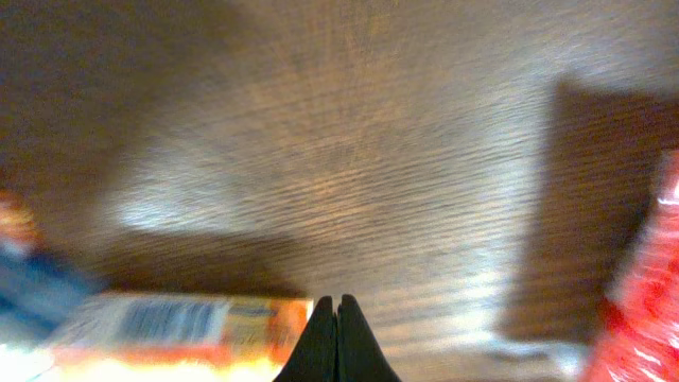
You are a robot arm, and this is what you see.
3D dist the spot at pixel (495, 176) to the spot at pixel (364, 345) (metres) = 0.061
3D dist the spot at pixel (244, 255) to the spot at pixel (578, 29) (metres) = 0.108
distance from camera to the spot at pixel (364, 345) (metres) = 0.066
additional distance the spot at pixel (107, 306) beyond the spot at pixel (578, 29) (metres) = 0.021
distance camera to the spot at pixel (90, 266) (metres) = 0.109
the spot at pixel (107, 306) to the spot at pixel (136, 178) straight line (metres) = 0.040
the spot at pixel (495, 176) observed depth (metres) = 0.098
